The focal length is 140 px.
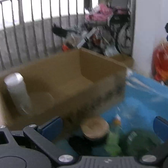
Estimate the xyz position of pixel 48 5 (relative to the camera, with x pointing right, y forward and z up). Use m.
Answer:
(-0.589, 1.903, 1.210)

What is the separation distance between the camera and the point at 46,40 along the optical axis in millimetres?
2186

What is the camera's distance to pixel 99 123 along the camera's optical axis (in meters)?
0.282

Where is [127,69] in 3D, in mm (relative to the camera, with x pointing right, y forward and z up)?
(106, 337, 37)

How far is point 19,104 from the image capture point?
0.355 m

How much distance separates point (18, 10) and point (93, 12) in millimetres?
1113

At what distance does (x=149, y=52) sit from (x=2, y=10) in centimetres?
204.8

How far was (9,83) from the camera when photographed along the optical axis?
327 mm

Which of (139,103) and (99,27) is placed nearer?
(139,103)

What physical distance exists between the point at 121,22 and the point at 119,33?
6.07 inches

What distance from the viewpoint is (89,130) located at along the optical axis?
269mm

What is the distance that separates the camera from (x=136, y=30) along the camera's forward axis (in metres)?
1.439

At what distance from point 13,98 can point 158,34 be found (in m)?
1.421

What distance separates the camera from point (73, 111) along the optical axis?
0.911ft

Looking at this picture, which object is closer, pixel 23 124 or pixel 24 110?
pixel 23 124

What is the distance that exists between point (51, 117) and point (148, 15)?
4.719 ft

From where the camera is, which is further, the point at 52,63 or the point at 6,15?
the point at 6,15

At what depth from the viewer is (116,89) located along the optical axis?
34.5 cm

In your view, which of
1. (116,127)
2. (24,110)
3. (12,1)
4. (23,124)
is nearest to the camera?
(23,124)

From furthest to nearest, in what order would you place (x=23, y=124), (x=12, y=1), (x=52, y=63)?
1. (x=12, y=1)
2. (x=52, y=63)
3. (x=23, y=124)

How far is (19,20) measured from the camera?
1.802m

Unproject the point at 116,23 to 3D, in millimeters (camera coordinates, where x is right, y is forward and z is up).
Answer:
(382, 1607, 755)

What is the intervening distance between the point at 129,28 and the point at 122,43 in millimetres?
239
